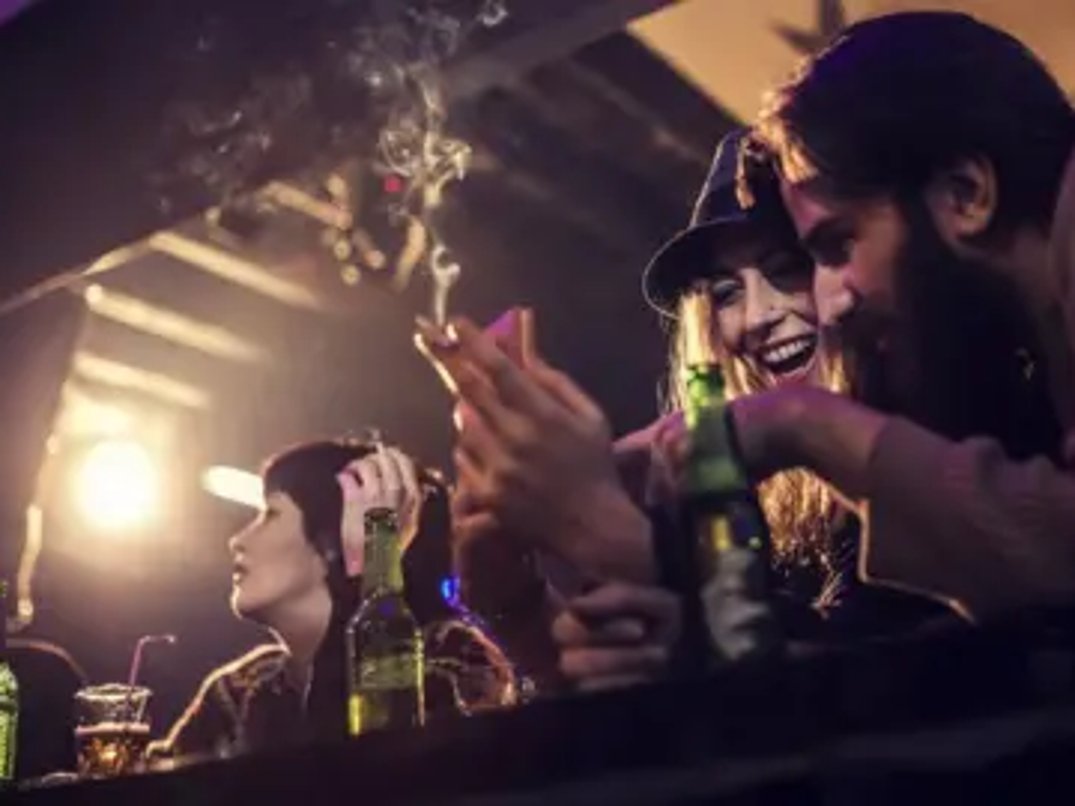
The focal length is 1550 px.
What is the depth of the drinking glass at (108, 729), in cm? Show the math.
Edge pixels: (113, 682), (113, 775)
Real span ≈ 13.6 cm
Span in the image = 775 − 682 = 93 px
Distance = focal length × real span / span in the image = 1550 × 13.6 / 93 = 226.7 cm
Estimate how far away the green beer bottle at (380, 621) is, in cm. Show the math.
Edge pixels: (382, 507), (386, 729)
Real span ≈ 26.8 cm
Span in the image = √((386 − 382)² + (729 − 507)²) = 222 px
Distance = focal length × real span / span in the image = 1550 × 26.8 / 222 = 187.1 cm
